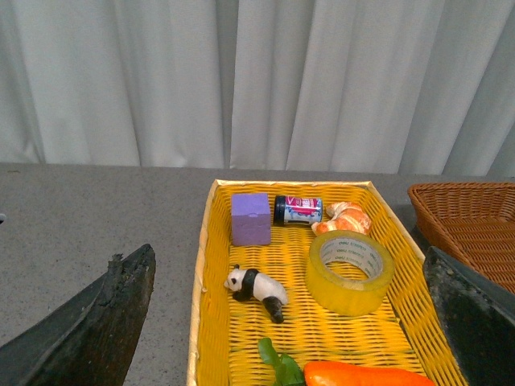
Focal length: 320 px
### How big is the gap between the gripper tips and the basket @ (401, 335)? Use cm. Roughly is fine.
The fingertips are 36 cm from the basket @ (401, 335).

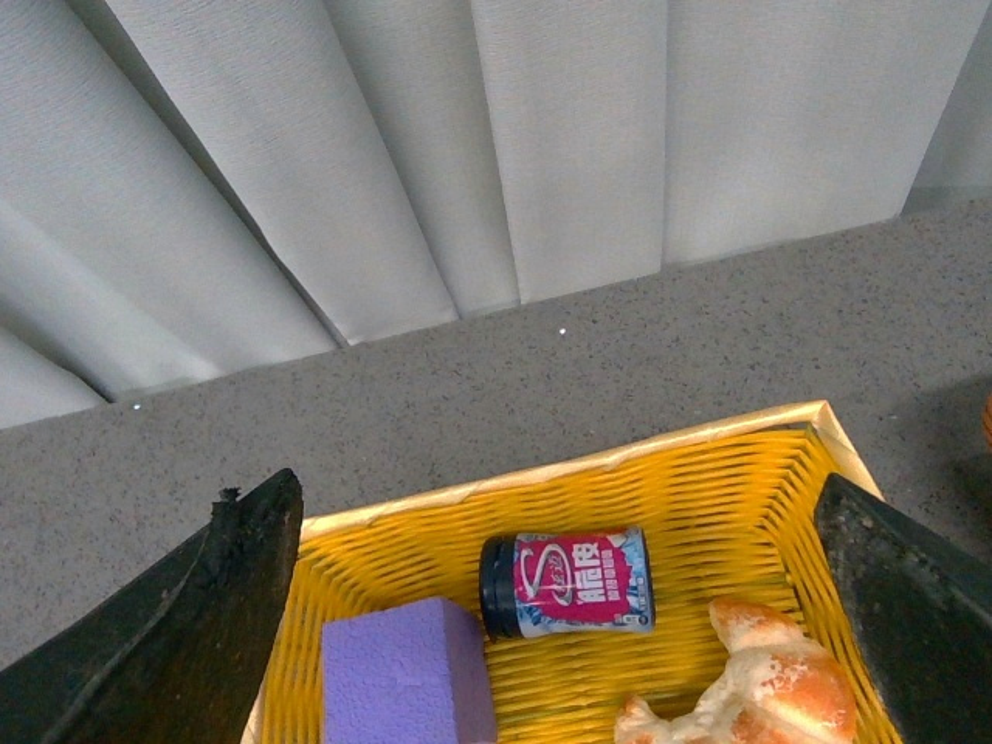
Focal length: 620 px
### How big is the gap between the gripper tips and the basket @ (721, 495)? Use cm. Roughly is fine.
The fingertips are 23 cm from the basket @ (721, 495).

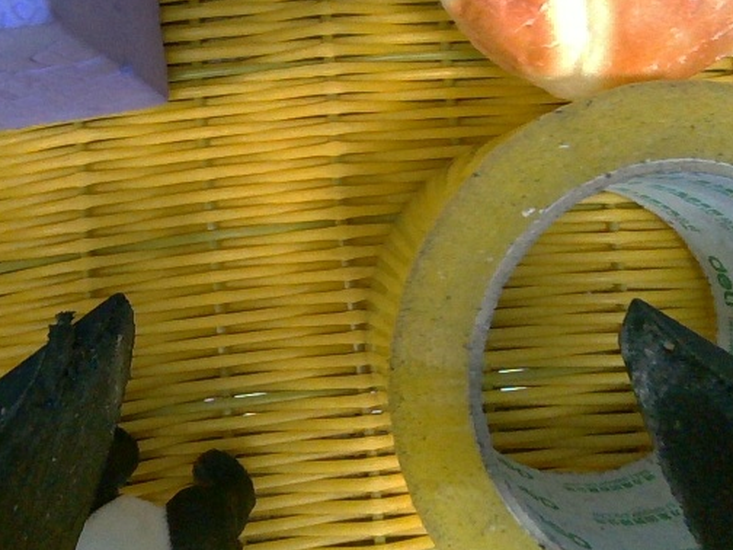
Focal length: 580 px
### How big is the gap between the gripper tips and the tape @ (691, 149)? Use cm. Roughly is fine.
The fingertips are 7 cm from the tape @ (691, 149).

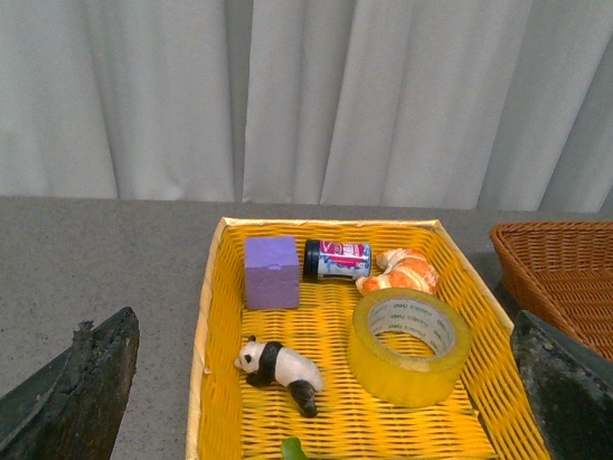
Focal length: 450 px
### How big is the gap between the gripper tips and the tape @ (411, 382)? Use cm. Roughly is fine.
The fingertips are 32 cm from the tape @ (411, 382).

